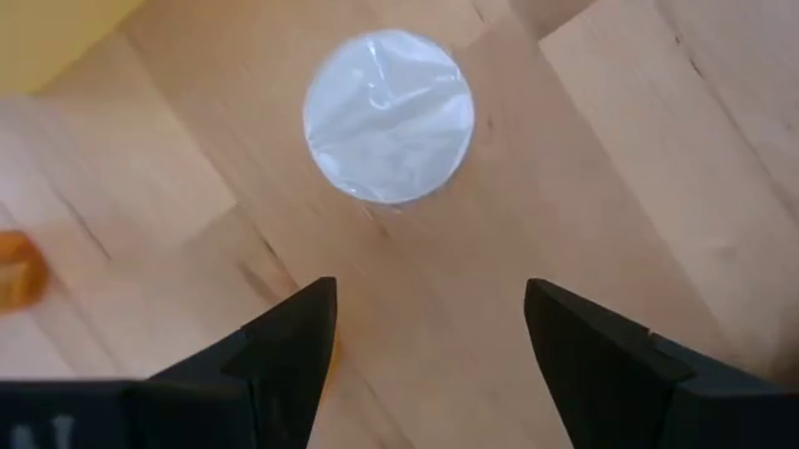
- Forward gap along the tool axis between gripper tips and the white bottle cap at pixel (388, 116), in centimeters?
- For the fingertips to be even with the white bottle cap at pixel (388, 116), the arm must advance 6.7 cm.
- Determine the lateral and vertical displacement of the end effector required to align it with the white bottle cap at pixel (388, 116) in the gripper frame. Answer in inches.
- The alignment correction needed for the white bottle cap at pixel (388, 116) in the gripper's frame is 0.6 in to the left and 1.5 in up.
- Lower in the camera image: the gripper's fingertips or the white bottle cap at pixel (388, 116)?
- The gripper's fingertips are lower in the camera image.
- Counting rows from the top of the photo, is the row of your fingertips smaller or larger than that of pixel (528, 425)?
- The row number is smaller for the fingertips.
